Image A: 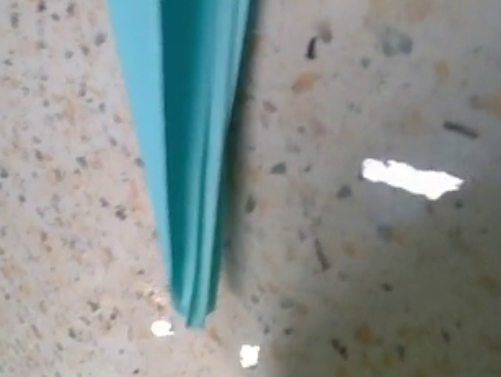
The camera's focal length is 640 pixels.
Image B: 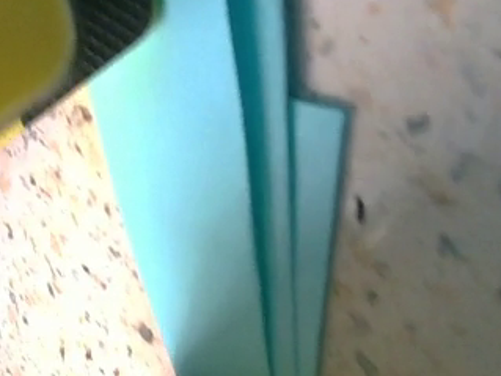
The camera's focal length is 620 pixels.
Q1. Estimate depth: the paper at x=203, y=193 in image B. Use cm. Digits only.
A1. 8

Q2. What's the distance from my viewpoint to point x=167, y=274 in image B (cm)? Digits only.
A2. 9

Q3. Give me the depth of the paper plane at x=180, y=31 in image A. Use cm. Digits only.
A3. 8

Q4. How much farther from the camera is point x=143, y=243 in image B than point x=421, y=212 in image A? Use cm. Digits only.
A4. 2

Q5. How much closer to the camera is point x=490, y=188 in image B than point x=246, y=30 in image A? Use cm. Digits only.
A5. 2

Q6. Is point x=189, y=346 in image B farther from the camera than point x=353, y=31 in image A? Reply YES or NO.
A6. YES

